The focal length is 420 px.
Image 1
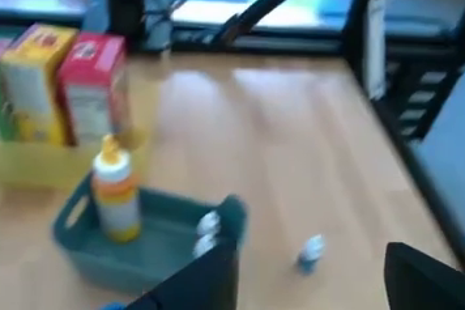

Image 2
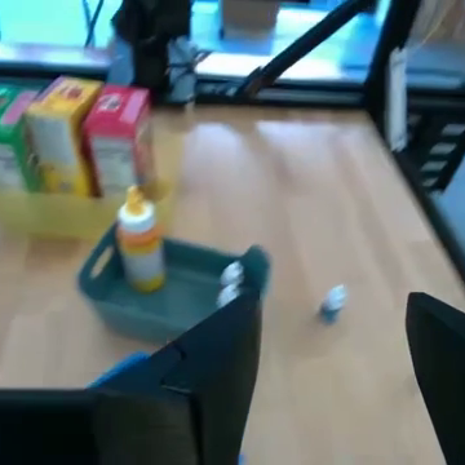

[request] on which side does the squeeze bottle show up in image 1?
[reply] left
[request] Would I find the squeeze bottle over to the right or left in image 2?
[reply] left
